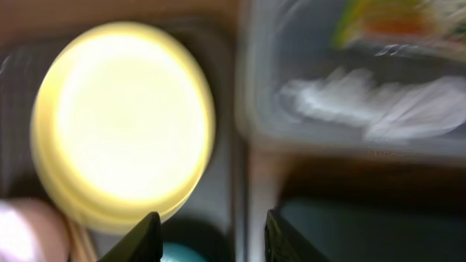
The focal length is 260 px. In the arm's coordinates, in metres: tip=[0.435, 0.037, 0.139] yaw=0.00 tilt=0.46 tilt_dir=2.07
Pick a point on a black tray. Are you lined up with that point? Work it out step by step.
Black tray: at (205, 226)
Spot straight below the gripper: (245, 172)
Error right in the image: about -0.038 m
Error up in the image: about -0.054 m
Image right, in the arm's axes = (cos(yaw), sin(yaw)) = (cos(0.00), sin(0.00)) = (1.000, 0.000)
Image up, in the arm's axes = (-sin(yaw), cos(yaw)) = (0.000, 1.000)
Move = error right * image right + error up * image up = -0.038 * (1.000, 0.000) + (-0.054) * (0.000, 1.000) = (-0.038, -0.054) m
New position = tip + move = (0.435, 0.037) + (-0.038, -0.054) = (0.397, -0.017) m
Distance to move = sqrt((-0.038)^2 + (-0.054)^2) = 0.066 m
Lined up (within 0.02 m)? 0.066 >= 0.02, so no
